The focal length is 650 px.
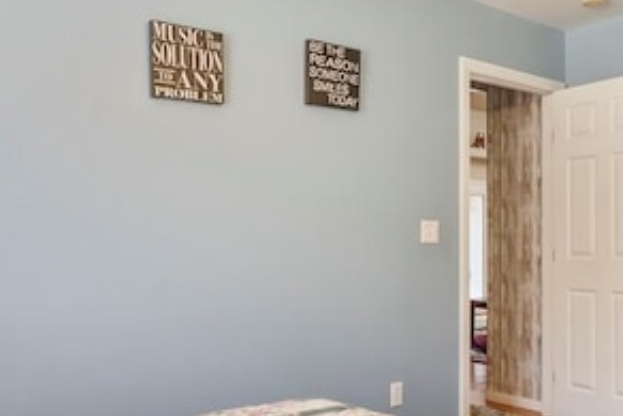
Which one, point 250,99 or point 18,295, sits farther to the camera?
point 250,99

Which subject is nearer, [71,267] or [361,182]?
[71,267]

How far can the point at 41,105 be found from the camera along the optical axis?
98.9 inches

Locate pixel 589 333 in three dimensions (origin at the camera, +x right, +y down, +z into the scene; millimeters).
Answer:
(1641, 749, 3560)

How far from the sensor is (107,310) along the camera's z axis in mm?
2590

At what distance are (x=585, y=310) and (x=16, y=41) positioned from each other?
3.05 metres

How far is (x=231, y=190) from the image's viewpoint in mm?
2843

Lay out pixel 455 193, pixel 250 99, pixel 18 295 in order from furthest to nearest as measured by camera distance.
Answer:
pixel 455 193 → pixel 250 99 → pixel 18 295

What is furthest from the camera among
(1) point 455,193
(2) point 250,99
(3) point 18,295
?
(1) point 455,193

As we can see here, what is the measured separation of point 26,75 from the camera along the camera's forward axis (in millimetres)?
2492

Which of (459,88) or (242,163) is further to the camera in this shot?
(459,88)

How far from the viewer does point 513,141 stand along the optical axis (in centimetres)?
437

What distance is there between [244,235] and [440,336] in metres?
1.21

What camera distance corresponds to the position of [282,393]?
2929 millimetres

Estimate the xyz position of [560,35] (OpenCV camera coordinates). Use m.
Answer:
(1.60, -1.12, 3.95)

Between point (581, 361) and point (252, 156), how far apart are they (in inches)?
89.8

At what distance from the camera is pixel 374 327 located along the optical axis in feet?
10.4

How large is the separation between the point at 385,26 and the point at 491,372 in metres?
2.64

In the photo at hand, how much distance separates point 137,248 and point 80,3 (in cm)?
91

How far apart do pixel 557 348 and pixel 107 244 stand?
2639 mm

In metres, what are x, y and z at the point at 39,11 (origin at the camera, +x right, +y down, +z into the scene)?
(-0.90, -0.67, 2.52)

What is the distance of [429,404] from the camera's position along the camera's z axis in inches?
130

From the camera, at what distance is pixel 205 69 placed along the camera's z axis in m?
2.78
